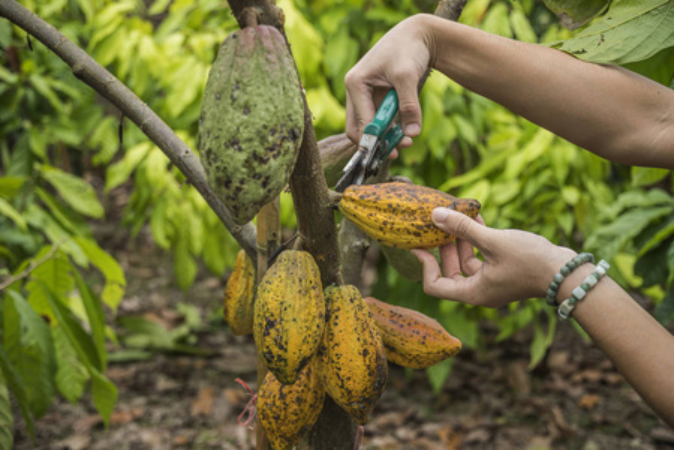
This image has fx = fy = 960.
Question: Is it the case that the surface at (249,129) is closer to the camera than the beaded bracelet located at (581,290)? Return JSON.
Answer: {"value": true}

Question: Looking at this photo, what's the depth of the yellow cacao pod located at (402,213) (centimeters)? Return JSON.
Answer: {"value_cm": 92.9}

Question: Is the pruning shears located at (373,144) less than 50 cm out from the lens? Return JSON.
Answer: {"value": false}

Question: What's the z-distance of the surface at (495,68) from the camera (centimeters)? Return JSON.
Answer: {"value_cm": 100.7}

